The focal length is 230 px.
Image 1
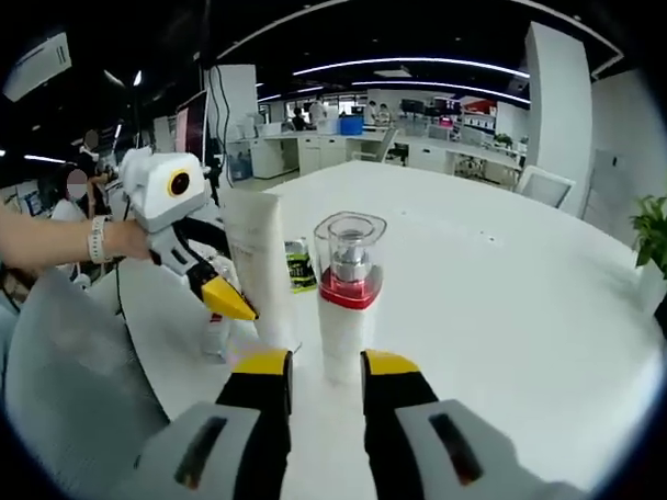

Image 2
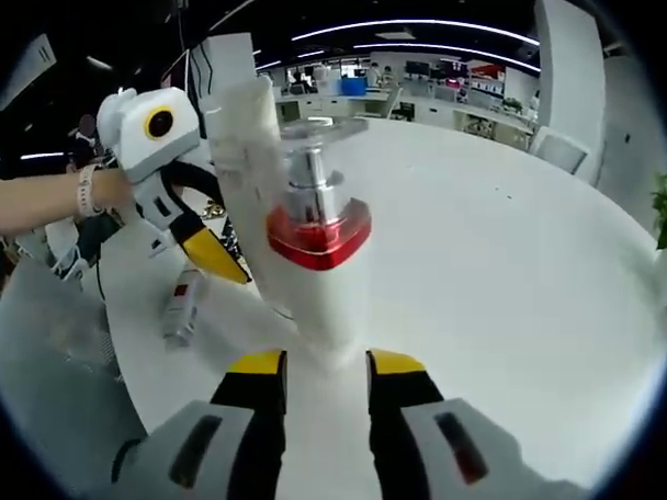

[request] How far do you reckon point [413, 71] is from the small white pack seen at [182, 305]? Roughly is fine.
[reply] 5530 millimetres.
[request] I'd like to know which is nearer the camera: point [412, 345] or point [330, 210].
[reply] Point [330, 210].
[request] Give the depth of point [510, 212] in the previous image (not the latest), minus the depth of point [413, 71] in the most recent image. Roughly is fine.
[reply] -3056 millimetres.
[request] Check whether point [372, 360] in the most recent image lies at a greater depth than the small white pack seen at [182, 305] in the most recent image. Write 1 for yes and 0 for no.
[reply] 0
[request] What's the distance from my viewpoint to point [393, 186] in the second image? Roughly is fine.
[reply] 383 millimetres.
